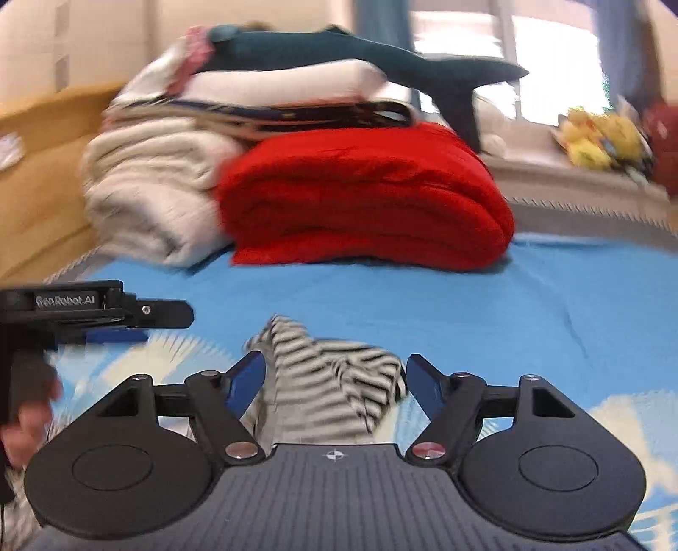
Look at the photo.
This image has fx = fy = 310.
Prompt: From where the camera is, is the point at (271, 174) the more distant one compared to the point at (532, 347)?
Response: Yes

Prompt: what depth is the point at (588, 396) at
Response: 26.2 cm

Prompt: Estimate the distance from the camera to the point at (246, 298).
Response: 53.7 cm

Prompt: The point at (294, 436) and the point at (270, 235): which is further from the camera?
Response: The point at (270, 235)

